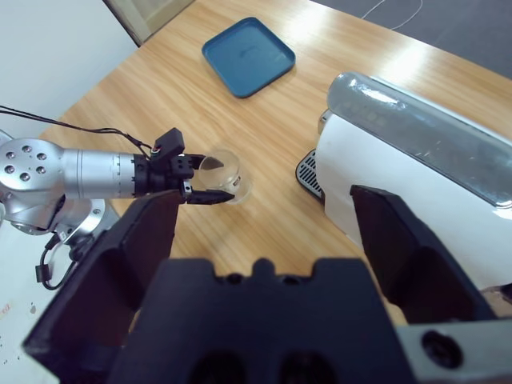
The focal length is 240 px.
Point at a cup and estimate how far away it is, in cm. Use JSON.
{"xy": [221, 171], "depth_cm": 38.7}
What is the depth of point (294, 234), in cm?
40.7
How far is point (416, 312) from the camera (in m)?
0.082
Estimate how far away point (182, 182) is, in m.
0.354
